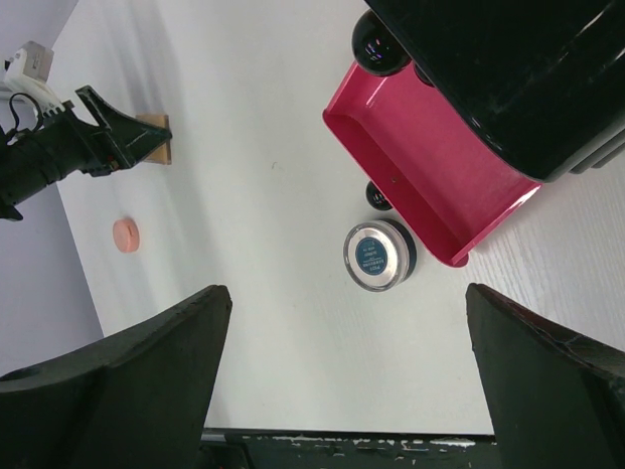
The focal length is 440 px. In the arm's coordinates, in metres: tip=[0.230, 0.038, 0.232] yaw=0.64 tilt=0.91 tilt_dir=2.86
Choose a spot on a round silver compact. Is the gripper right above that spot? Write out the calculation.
Round silver compact: at (378, 251)
Spot straight below the gripper: (532, 217)
Offset right in the image ≈ -0.120 m
Offset up in the image ≈ -0.038 m
Image right, in the arm's axes = (cos(yaw), sin(yaw)) = (cos(0.64), sin(0.64)) = (0.802, 0.597)
Image up, in the arm's axes = (-sin(yaw), cos(yaw)) = (-0.597, 0.802)
Move = offset right · image right + offset up · image up = -0.120 · (0.802, 0.597) + (-0.038) · (-0.597, 0.802) = (-0.074, -0.102) m
New position = tip + move = (0.230, 0.038) + (-0.074, -0.102) = (0.156, -0.064) m
Length of the move = √((-0.074)² + (-0.102)²) = 0.126 m
Lined up (within 0.02 m)? 0.126 ≥ 0.02, so no
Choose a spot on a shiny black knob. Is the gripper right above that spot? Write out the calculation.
Shiny black knob: at (381, 57)
Spot straight below the gripper: (532, 217)
Offset right in the image ≈ -0.027 m
Offset up in the image ≈ 0.088 m
Image right, in the arm's axes = (cos(yaw), sin(yaw)) = (cos(0.64), sin(0.64)) = (0.802, 0.597)
Image up, in the arm's axes = (-sin(yaw), cos(yaw)) = (-0.597, 0.802)
Move = offset right · image right + offset up · image up = -0.027 · (0.802, 0.597) + 0.088 · (-0.597, 0.802) = (-0.074, 0.054) m
New position = tip + move = (0.230, 0.038) + (-0.074, 0.054) = (0.156, 0.092) m
Length of the move = √((-0.074)² + 0.054²) = 0.092 m
Lined up (within 0.02 m)? 0.092 ≥ 0.02, so no
